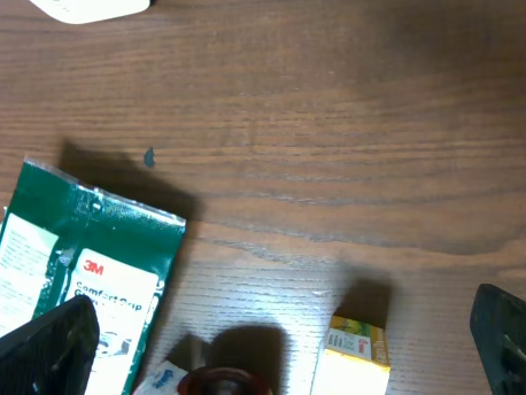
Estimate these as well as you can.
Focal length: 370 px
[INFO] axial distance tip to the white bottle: 9.5 in
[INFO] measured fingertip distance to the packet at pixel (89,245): 8.6 in
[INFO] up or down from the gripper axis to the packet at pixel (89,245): down
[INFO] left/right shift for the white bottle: left by 6.0 in
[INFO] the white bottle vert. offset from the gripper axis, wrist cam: up by 3.2 in
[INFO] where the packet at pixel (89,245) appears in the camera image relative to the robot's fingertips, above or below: above
